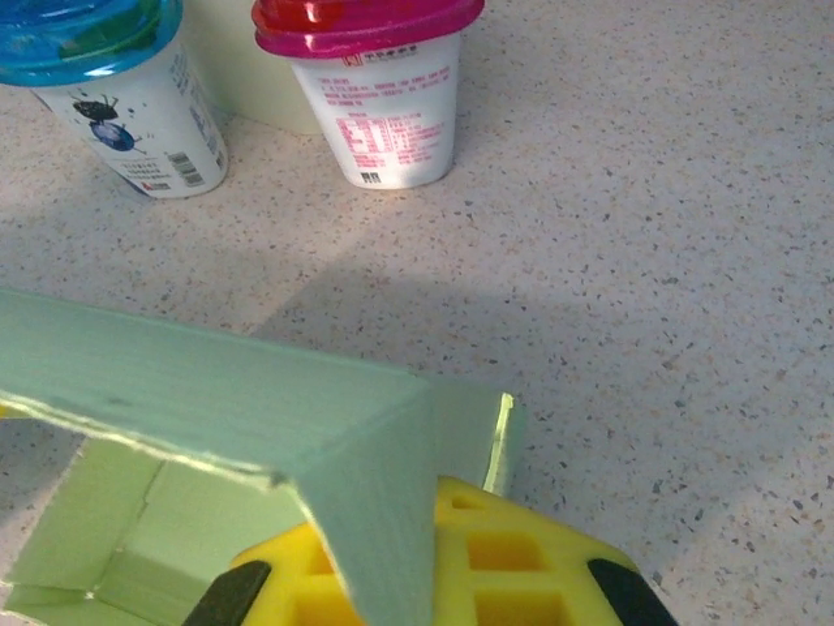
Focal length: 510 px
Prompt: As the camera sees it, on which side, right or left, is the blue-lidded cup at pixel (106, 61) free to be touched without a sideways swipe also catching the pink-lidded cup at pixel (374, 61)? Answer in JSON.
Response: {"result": "left"}

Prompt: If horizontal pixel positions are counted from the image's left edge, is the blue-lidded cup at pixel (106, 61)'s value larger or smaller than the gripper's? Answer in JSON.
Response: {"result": "smaller"}

